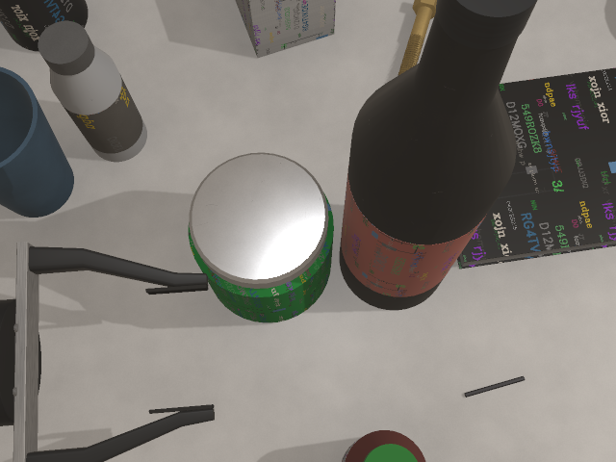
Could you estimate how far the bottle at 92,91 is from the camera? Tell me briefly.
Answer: I'd estimate 437 millimeters.
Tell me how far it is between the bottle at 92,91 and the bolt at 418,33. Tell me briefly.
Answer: About 253 millimeters.
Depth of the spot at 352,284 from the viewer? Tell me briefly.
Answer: Close to 472 millimeters.
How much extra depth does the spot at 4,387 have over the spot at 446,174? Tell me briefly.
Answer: The gap is 70 millimeters.
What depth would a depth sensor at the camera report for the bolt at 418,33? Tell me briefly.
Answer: Around 540 millimeters.
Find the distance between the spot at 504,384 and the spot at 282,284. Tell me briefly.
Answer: Approximately 175 millimeters.
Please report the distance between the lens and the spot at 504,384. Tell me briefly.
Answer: Depth: 464 millimeters.
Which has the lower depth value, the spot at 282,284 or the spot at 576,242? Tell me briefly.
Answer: The spot at 282,284, I think.
